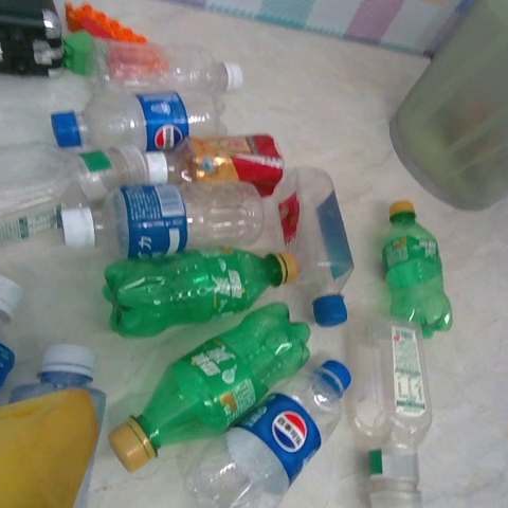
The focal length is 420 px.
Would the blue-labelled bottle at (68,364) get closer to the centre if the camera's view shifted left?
yes

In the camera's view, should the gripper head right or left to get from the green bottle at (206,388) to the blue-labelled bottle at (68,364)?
left

